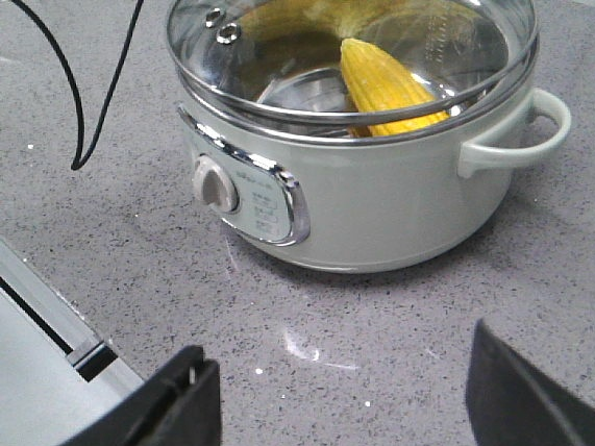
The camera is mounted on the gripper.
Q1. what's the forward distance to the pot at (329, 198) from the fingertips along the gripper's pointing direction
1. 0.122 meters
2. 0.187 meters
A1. 2.

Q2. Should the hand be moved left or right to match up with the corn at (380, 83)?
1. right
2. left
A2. 1.

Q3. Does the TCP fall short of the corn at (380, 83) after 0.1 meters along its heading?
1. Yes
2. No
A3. 1.

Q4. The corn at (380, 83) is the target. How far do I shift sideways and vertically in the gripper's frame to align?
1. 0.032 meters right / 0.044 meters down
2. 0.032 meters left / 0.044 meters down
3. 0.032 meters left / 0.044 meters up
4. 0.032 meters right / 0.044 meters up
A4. 4.

